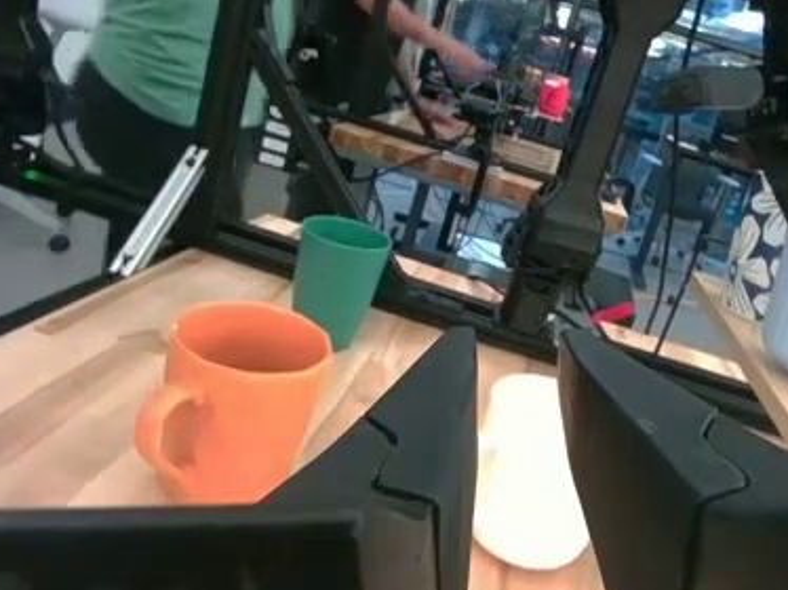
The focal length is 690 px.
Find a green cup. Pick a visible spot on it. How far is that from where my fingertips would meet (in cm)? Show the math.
Where the fingertips would meet: pixel (534, 352), depth ≈ 10.9 cm
Green cup: pixel (342, 249), depth ≈ 55.5 cm
Forward = object depth - fingertip depth = 55.5 - 10.9 = 44.6 cm
Right of the fingertips ≈ -11.2 cm
Down from the fingertips ≈ -0.7 cm
Straight-line distance = sqrt(forward^2 + right^2 + down^2) = sqrt(44.6^2 + (-11.2)^2 + (-0.7)^2) = 46.0 cm
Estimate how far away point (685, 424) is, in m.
0.074
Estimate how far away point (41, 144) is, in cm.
76.8
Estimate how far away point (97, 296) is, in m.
0.573
